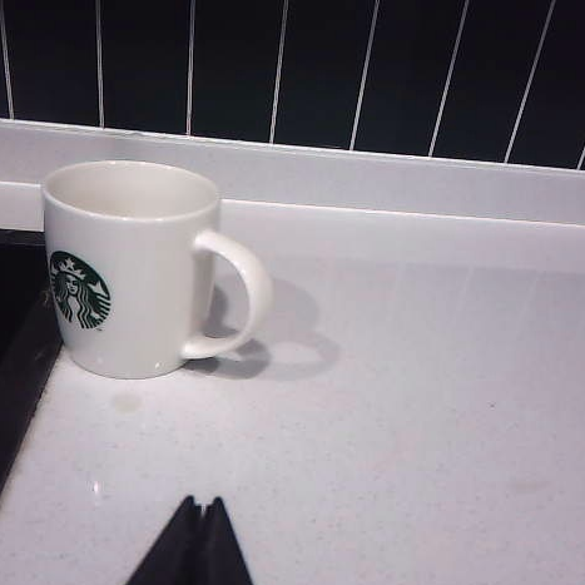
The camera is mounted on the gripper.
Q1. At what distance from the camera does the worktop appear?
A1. 293 mm

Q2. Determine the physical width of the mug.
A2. 97 mm

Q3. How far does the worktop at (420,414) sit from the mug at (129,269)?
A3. 162 mm

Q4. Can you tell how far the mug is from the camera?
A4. 262 mm

